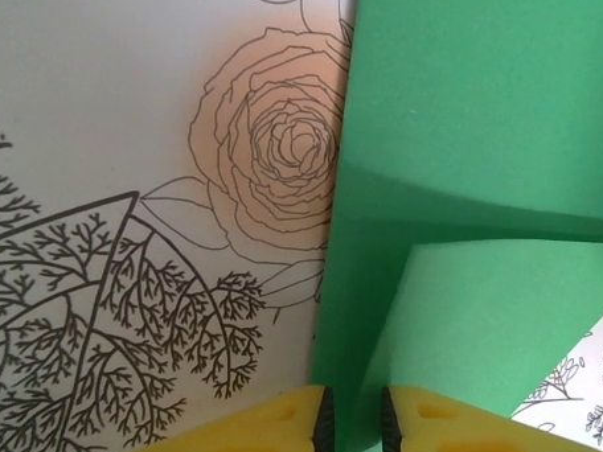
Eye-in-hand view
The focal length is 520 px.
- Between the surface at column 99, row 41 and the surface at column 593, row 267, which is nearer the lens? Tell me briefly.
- The surface at column 99, row 41 is closer to the camera.
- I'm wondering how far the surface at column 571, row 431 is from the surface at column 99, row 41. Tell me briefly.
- Around 14.9 centimetres, point to point.
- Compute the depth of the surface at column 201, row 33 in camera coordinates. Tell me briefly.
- Its depth is about 8.0 centimetres.
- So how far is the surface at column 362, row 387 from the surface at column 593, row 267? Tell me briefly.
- That's roughly 6.6 centimetres.
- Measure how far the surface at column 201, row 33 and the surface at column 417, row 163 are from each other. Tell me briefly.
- It's about 4.5 centimetres.
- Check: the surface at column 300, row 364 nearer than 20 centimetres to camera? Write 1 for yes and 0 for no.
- 1
